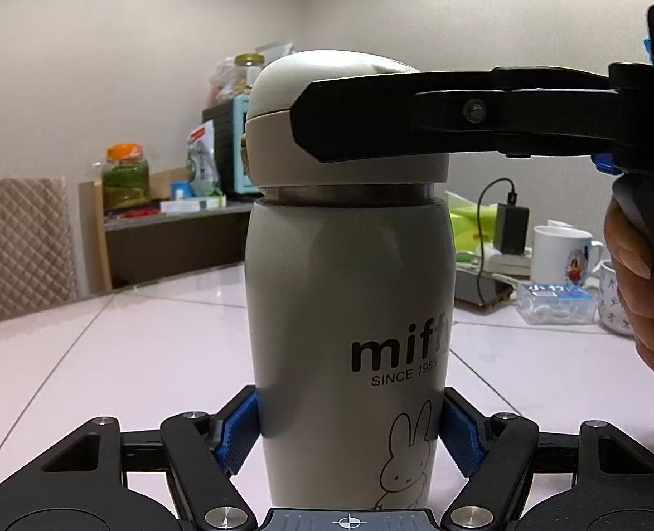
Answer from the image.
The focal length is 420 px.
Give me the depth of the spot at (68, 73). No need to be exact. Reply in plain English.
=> The range from the camera to the spot at (68, 73) is 1.02 metres.
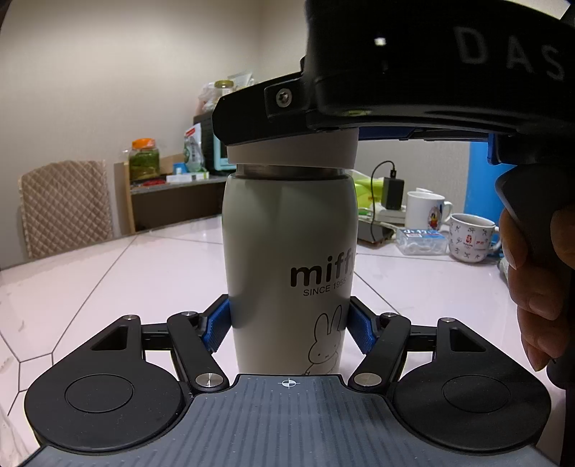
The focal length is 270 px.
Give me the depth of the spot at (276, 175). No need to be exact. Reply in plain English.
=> The range from the camera to the spot at (276, 175) is 0.10 metres.
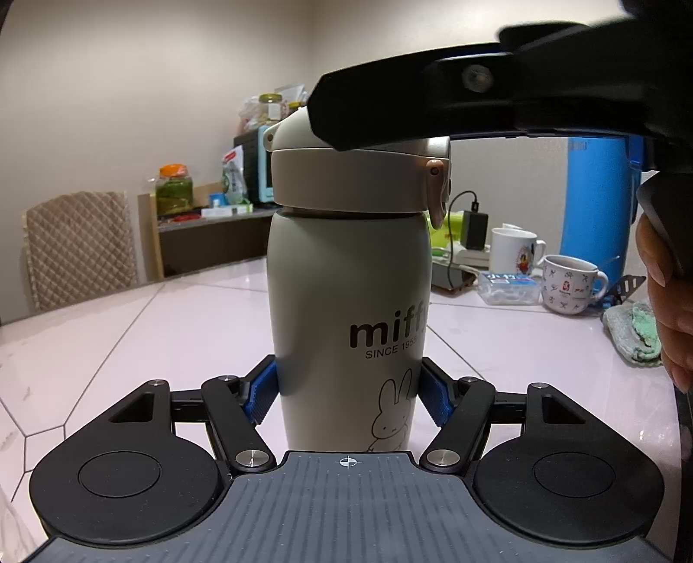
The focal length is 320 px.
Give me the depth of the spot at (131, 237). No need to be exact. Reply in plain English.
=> The range from the camera to the spot at (131, 237) is 0.97 metres.
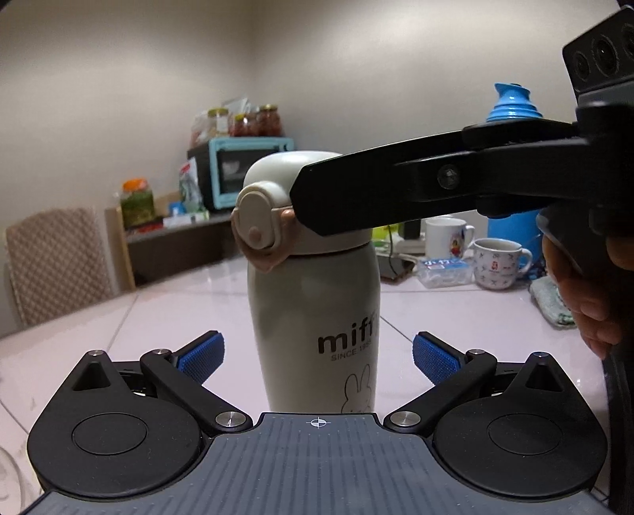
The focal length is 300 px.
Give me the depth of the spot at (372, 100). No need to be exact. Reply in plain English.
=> The range from the camera to the spot at (372, 100) is 1.06 metres.
